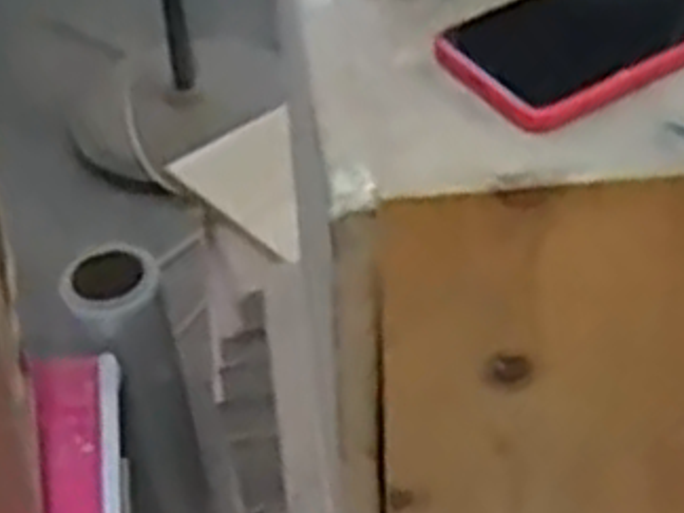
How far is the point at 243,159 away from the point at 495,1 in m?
0.566

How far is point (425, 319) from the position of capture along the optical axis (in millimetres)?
588

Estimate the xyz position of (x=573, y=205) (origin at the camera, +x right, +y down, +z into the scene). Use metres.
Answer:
(0.089, -0.020, 0.544)

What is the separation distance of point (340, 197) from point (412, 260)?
39mm

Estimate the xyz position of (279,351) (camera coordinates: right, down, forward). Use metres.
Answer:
(-0.047, 0.071, 1.042)

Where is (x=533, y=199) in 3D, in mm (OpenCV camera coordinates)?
(74, -22, 541)

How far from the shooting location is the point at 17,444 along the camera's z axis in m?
1.029

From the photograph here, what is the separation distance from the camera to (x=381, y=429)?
2.091ft

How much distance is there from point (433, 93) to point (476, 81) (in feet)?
0.064

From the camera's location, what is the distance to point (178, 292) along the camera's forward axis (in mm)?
1970

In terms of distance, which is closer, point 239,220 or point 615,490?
point 615,490

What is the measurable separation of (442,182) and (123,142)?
1674 mm

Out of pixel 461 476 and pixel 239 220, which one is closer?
pixel 461 476

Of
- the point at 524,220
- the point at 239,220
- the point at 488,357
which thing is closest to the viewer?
the point at 524,220

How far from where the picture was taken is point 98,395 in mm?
1281

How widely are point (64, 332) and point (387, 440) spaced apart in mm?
804

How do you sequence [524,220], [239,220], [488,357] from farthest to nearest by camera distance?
[239,220] > [488,357] > [524,220]

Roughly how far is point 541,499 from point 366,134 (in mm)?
200

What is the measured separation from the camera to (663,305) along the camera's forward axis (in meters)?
0.582

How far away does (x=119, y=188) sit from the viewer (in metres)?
2.246

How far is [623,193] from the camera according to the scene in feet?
1.775

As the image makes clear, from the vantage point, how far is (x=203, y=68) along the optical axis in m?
2.175
